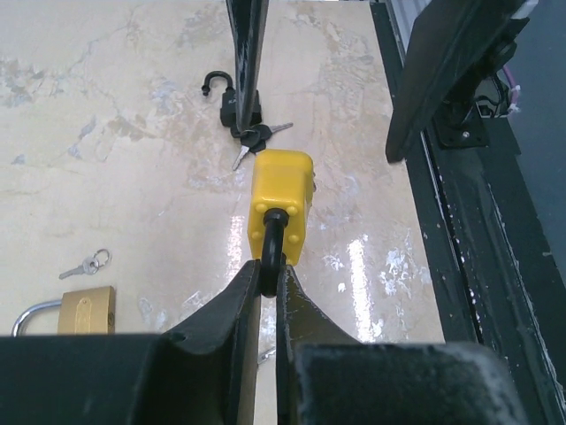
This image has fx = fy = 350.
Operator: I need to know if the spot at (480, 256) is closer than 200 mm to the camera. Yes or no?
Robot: no
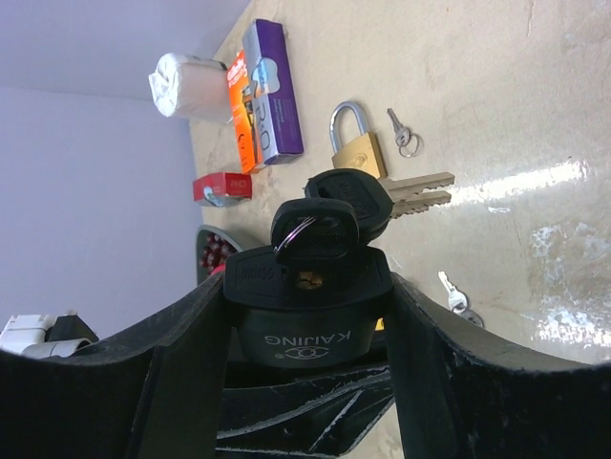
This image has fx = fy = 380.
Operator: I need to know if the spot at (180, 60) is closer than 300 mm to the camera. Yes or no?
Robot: no
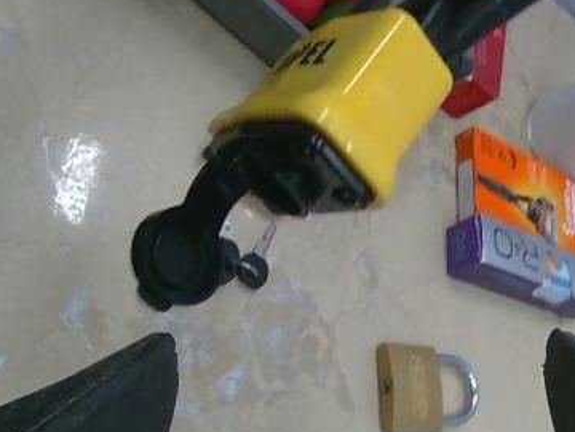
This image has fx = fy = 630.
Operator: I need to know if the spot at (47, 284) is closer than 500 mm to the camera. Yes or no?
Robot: yes
